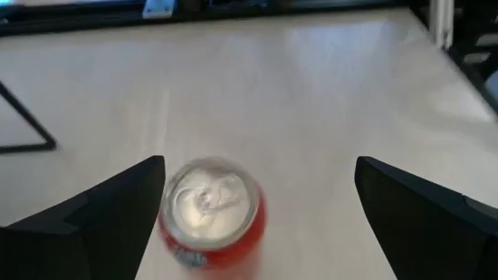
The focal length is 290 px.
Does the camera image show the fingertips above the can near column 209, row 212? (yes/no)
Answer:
Yes
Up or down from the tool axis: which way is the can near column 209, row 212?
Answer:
Down
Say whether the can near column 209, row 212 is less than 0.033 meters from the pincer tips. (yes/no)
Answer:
No
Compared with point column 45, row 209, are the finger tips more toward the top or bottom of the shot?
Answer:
Top
